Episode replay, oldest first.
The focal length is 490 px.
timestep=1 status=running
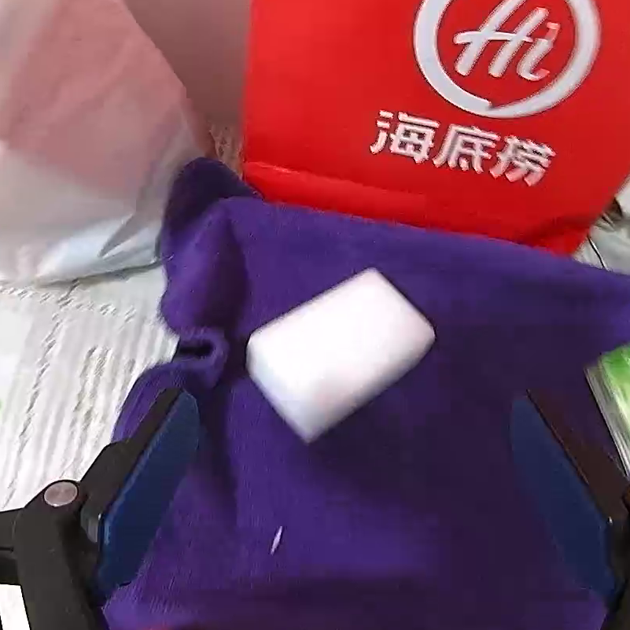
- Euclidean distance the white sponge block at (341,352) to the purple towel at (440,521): 9.7 centimetres
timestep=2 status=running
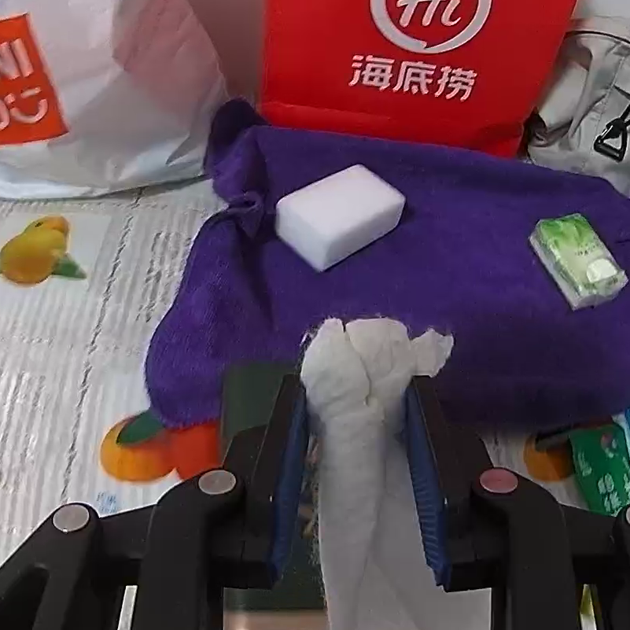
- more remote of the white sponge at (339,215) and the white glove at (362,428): The white sponge
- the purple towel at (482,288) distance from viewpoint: 34.2 centimetres
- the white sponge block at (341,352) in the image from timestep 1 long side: 8.5 centimetres
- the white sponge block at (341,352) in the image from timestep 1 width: 5.5 centimetres
